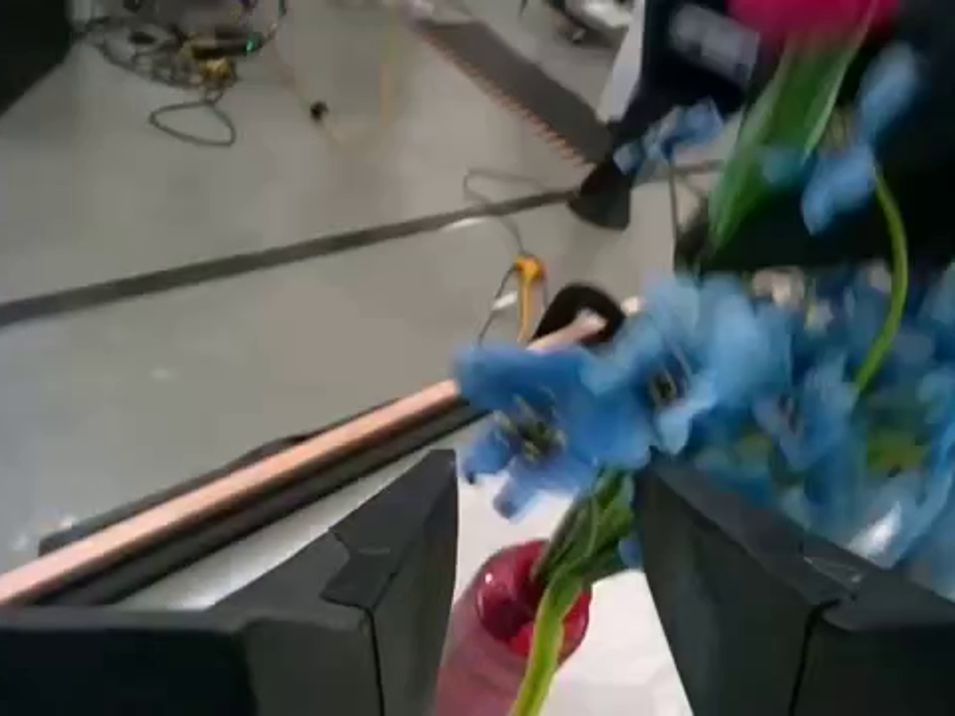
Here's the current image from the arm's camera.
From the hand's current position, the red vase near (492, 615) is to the left.
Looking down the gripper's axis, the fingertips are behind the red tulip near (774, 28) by 3.7 inches.
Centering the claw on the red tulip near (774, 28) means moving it 2.5 inches to the right and 3.2 inches up.
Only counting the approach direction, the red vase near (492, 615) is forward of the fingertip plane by 4.5 inches.
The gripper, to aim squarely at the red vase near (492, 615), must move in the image down.
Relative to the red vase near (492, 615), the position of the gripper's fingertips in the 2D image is higher.
